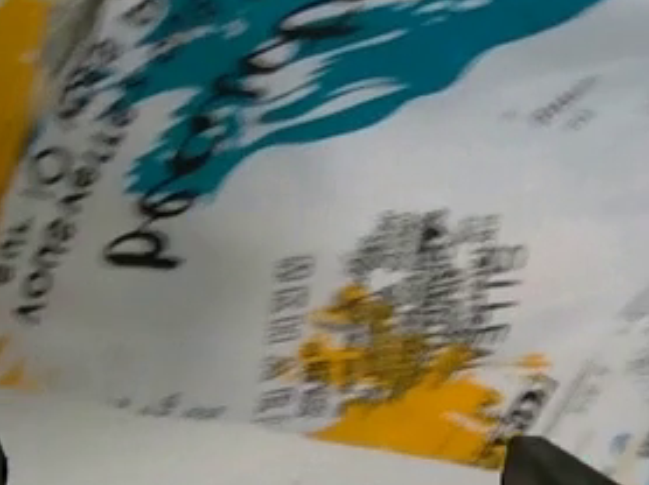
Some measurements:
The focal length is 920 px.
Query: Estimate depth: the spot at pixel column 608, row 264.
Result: 10.3 inches
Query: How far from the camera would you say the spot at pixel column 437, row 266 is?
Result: 9.3 inches
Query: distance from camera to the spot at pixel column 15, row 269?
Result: 7.5 inches
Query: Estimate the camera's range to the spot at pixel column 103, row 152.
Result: 7.2 inches
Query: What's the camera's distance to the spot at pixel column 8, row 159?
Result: 6.9 inches
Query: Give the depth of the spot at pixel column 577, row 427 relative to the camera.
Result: 11.6 inches
